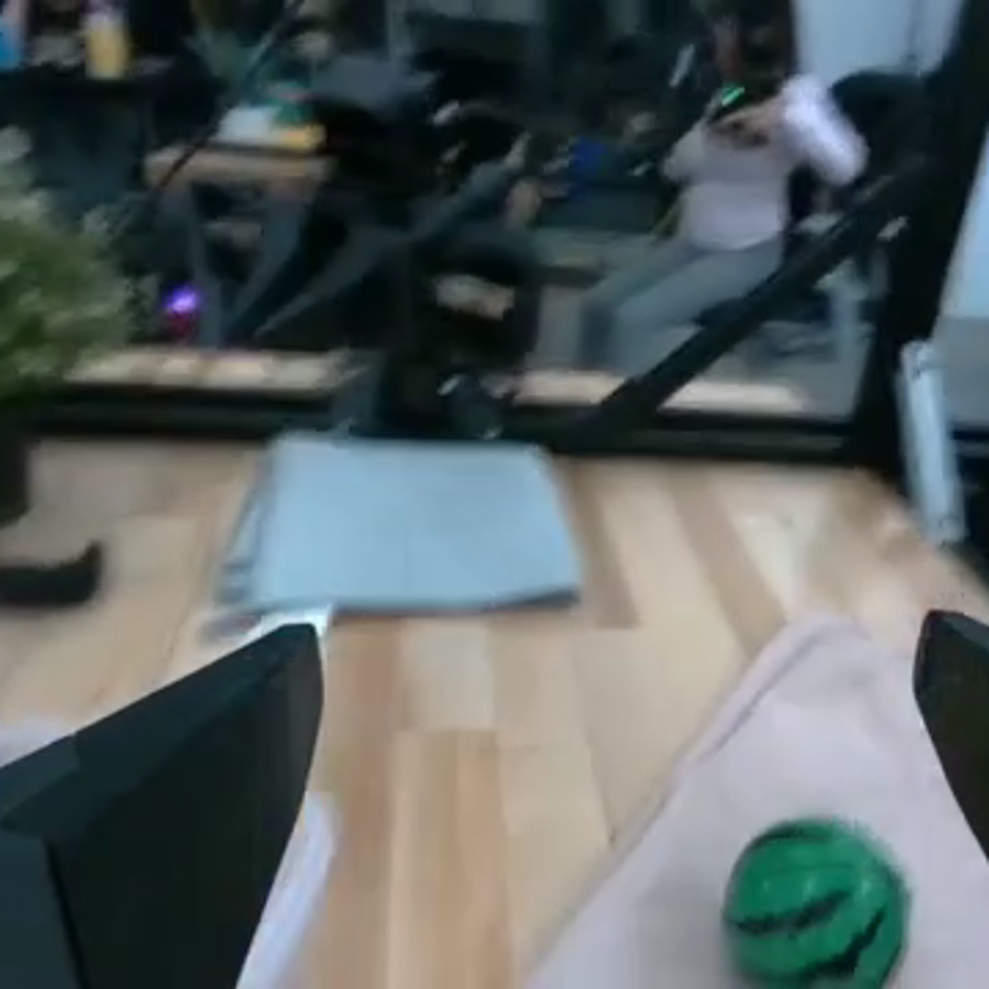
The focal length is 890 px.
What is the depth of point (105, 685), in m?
0.409
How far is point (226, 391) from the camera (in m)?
0.690
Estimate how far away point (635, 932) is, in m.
0.306
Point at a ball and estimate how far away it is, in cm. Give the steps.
Location: (820, 902)
Endpoints: (726, 903), (910, 903)
Apparent size = 910 - 726 = 184 px
Actual size ≈ 5.8 cm
Depth = focal length * actual size / apparent size = 890 * 5.8 / 184 = 28.1 cm
